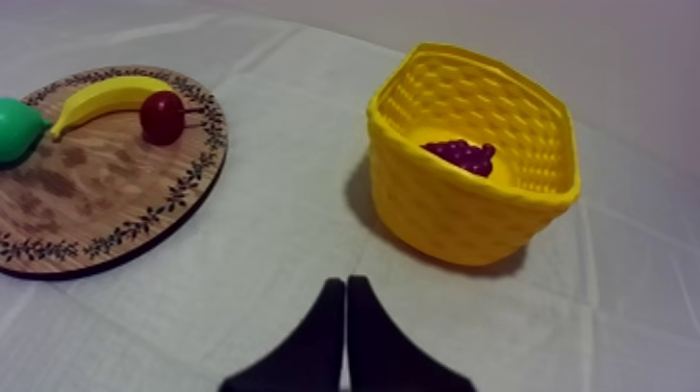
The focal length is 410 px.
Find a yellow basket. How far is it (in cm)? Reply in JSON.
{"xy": [448, 224], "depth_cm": 29.5}
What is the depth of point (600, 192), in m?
0.48
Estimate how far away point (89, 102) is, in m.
0.35
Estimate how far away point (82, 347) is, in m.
0.22
